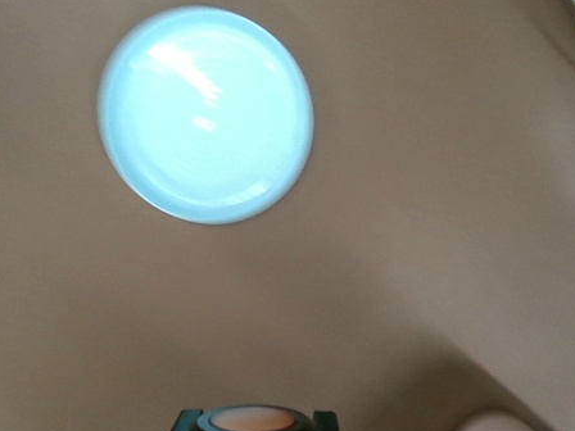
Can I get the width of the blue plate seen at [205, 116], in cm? Around 19.3 cm, I'd say.
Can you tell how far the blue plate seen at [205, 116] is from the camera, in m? That's 0.459 m.
